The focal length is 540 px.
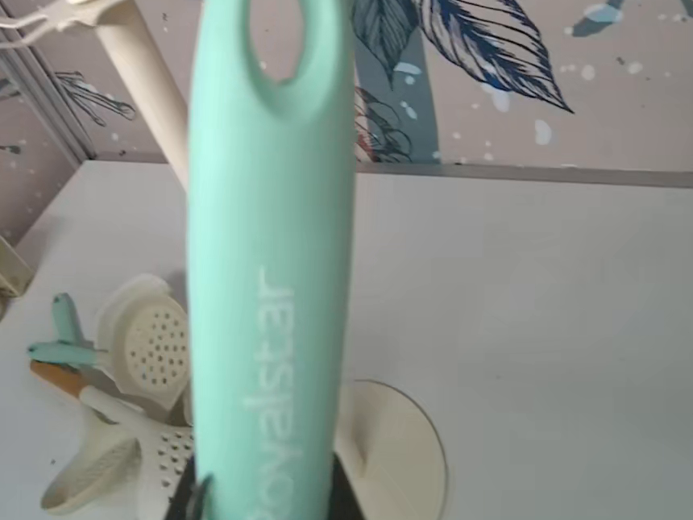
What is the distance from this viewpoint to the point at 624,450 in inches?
17.76

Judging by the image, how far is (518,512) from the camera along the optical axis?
1.448ft

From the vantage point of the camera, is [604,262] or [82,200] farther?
[82,200]

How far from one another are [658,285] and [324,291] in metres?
0.518

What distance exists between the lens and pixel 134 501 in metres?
0.502

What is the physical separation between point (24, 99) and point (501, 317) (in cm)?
77.6

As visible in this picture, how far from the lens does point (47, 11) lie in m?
0.175

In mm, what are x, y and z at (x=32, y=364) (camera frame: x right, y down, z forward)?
(-364, 113, 601)

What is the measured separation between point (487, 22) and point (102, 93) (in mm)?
591

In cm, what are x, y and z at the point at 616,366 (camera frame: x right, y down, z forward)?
(20.5, 7.2, 48.7)

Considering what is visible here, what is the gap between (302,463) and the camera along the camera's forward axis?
0.250ft

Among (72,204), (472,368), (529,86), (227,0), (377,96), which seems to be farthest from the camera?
(72,204)

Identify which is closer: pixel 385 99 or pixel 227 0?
pixel 227 0

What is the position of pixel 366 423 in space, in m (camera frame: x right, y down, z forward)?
(0.012, 0.126, 0.498)

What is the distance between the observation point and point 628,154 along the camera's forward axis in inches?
24.38

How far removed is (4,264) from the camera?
2.205ft

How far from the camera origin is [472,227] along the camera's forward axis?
0.599 metres

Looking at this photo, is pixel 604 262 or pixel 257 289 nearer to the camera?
pixel 257 289

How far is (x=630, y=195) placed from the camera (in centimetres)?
57.9

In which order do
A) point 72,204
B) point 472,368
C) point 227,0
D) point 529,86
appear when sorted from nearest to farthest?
point 227,0
point 472,368
point 529,86
point 72,204

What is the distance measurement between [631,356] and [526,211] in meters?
0.162

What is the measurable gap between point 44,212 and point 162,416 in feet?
1.561

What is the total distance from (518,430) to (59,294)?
0.561m
